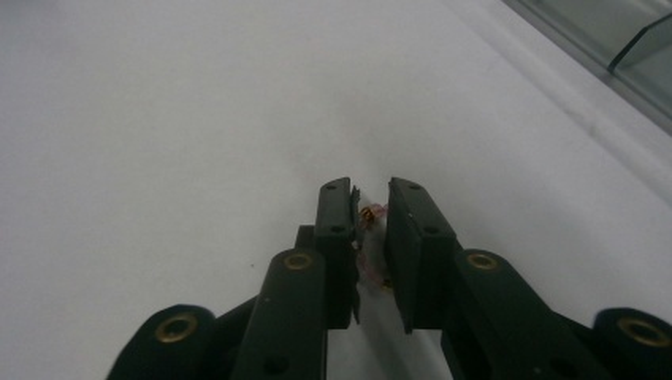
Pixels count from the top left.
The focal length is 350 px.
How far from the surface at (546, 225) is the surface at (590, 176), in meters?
Roughly 0.027 meters.
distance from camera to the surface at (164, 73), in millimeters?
Maybe 147 millimeters.
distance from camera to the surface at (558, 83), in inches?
Around 5.5 inches.
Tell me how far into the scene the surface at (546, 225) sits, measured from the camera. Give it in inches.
About 4.5 inches from the camera.
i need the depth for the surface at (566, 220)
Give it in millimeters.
Maybe 114 millimeters.
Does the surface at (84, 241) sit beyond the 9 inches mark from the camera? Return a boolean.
False
